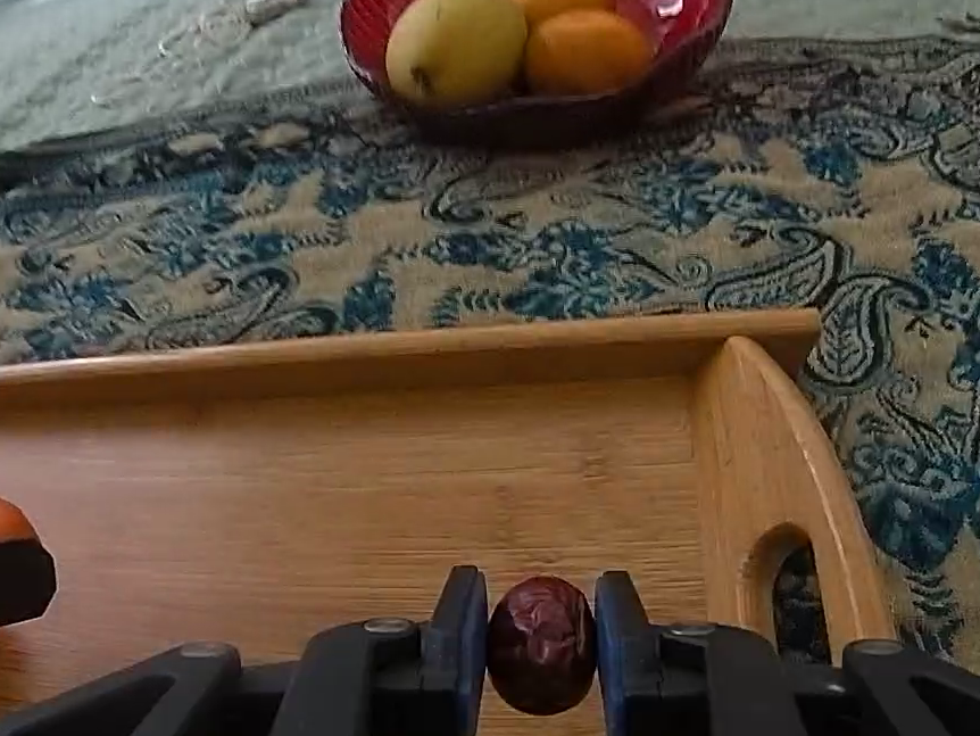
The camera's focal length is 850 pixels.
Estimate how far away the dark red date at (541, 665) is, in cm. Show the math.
True span ≈ 2.0 cm
Opposite edges: (541, 576), (541, 716)
Span in pixels = 716 - 576 = 140 px
Distance from the camera = focal length × true span / span in pixels = 850 × 2.0 / 140 = 12.1 cm
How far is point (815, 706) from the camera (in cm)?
8.3
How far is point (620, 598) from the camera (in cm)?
11.4
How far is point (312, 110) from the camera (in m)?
0.463
